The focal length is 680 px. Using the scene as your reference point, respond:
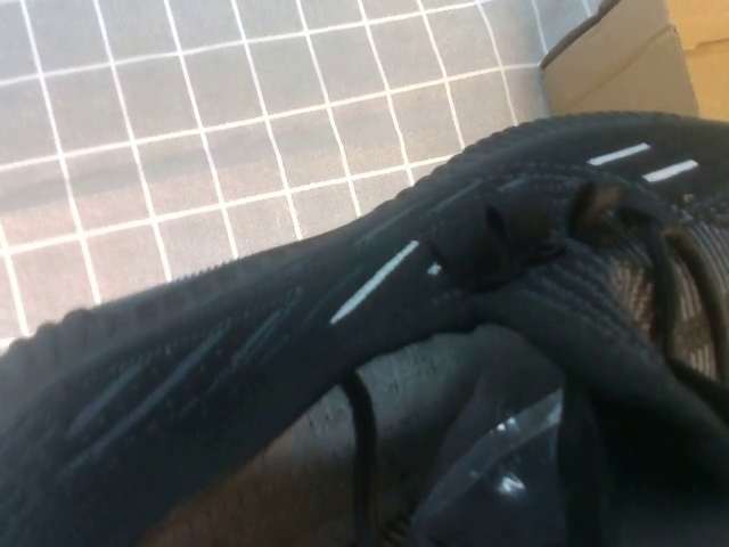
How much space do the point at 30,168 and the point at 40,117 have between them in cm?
3.0

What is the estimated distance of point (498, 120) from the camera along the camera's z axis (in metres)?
0.44

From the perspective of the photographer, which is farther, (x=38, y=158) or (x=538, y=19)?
(x=538, y=19)

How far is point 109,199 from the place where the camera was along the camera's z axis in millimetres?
389

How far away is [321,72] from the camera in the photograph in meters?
0.42

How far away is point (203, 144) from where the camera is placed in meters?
0.40

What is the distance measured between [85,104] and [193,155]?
0.214ft

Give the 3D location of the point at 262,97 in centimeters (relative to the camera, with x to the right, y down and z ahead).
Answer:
(-5.6, -11.1, 41.5)

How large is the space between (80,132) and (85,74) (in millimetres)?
35

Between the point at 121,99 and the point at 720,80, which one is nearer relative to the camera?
the point at 121,99

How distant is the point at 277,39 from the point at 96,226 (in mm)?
157

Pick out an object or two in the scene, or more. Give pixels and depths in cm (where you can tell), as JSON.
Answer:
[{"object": "box", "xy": [639, 51], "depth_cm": 35.1}, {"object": "shoe", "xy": [285, 342]}]

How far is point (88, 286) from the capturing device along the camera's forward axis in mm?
381

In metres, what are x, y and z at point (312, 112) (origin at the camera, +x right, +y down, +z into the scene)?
(-0.026, -0.104, 0.420)

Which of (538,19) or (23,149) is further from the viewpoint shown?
(538,19)

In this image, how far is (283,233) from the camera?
1.333 ft

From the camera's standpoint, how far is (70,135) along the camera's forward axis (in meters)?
0.39

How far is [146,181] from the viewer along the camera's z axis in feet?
1.29
